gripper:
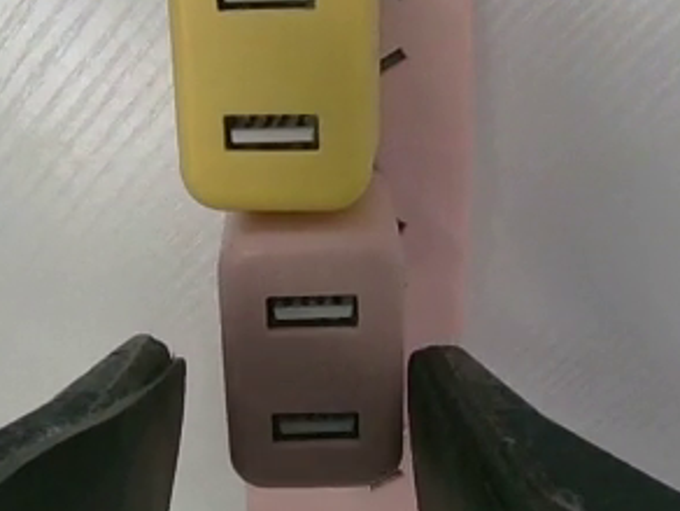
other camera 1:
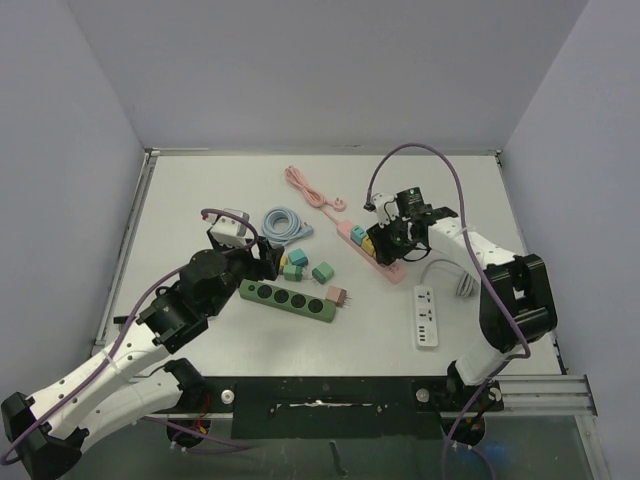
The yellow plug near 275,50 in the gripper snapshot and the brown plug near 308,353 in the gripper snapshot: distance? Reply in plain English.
That's roughly 4.2 cm.
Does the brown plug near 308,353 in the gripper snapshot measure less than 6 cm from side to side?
yes
